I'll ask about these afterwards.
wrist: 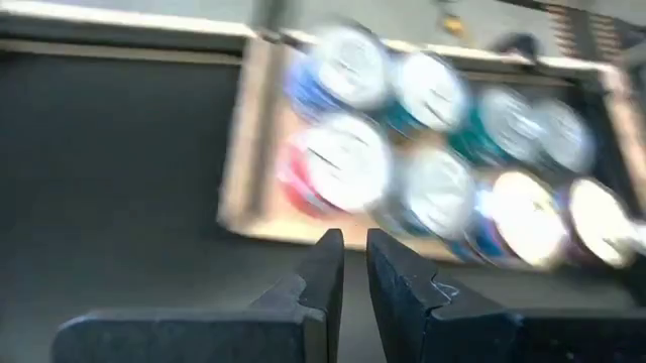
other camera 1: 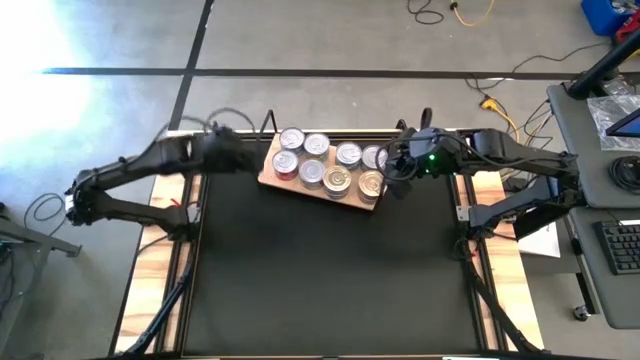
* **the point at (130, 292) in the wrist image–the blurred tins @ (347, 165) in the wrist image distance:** 21.3 cm.
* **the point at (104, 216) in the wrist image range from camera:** 27.9 cm.
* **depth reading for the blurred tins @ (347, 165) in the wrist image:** 25.9 cm.
